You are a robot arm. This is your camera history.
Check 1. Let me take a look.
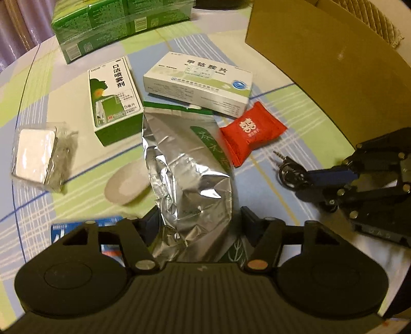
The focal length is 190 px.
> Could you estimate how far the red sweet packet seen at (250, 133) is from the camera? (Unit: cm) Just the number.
18.2
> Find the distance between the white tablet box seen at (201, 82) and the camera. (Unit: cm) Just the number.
19.5
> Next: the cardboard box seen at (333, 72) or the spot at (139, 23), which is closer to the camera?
cardboard box seen at (333, 72)
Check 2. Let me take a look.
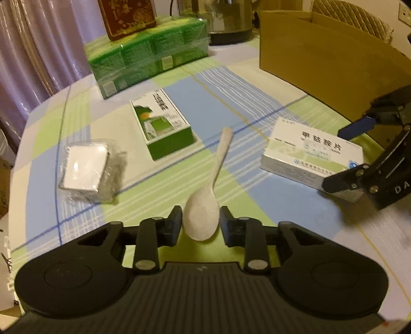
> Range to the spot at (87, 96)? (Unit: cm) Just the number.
36.8
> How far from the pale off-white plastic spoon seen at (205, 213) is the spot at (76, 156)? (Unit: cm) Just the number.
16.5
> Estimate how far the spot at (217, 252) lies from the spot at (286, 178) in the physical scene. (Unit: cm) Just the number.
10.8
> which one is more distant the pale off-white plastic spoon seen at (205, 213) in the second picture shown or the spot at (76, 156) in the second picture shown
spot at (76, 156) in the second picture shown
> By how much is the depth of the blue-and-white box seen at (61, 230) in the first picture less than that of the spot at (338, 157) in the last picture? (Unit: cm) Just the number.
5.0
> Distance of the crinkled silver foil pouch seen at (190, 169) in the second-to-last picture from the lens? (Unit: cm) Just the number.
12.8
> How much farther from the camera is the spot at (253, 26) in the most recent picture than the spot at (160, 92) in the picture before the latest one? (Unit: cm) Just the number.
28.9
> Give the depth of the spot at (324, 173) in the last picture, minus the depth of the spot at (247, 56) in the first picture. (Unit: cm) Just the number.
-11.0
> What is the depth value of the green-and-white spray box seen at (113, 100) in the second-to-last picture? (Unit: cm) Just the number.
17.9
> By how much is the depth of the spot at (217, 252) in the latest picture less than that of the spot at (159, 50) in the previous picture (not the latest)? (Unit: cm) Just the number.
10.8
